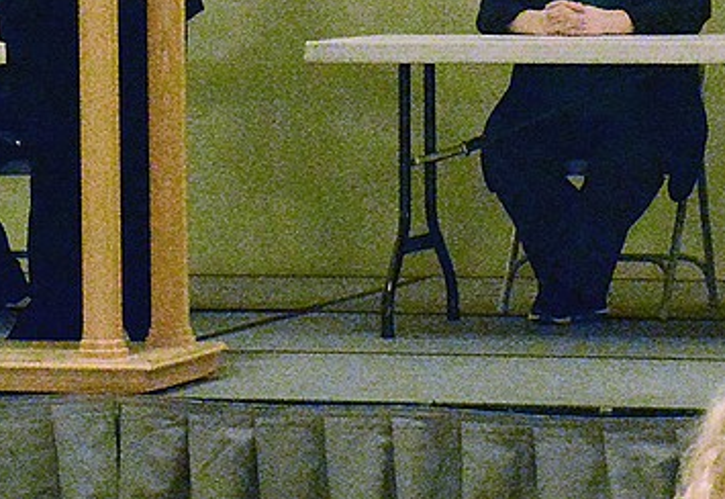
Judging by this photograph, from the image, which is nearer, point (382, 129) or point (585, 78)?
point (585, 78)

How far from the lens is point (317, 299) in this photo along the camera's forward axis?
12783 millimetres

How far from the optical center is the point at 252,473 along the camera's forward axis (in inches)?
359

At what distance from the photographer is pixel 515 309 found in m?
12.0

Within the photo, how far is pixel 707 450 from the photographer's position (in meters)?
5.32

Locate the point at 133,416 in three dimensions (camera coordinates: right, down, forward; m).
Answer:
(-0.45, 0.32, 9.06)

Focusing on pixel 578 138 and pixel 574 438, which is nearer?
pixel 574 438

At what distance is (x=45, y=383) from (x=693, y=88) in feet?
9.74

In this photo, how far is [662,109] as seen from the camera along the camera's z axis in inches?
455

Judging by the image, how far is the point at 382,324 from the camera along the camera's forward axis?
10.9 meters

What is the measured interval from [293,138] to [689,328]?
3.24 metres

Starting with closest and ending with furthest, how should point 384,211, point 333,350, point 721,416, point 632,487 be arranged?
1. point 721,416
2. point 632,487
3. point 333,350
4. point 384,211

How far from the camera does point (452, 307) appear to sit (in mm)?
11581

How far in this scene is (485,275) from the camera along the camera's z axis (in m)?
14.1

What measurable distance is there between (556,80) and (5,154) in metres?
1.46

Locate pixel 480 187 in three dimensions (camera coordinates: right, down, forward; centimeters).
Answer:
(36, -19, 1412)

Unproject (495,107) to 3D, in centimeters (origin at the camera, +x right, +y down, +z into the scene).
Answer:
(37, -39, 1280)

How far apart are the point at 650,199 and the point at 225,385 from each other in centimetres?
235

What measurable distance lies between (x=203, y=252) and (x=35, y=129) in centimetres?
437

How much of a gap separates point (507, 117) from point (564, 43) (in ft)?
4.34

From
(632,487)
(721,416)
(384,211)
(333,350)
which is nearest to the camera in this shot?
(721,416)

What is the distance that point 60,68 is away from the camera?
10.1 metres

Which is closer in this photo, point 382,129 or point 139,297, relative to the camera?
point 139,297
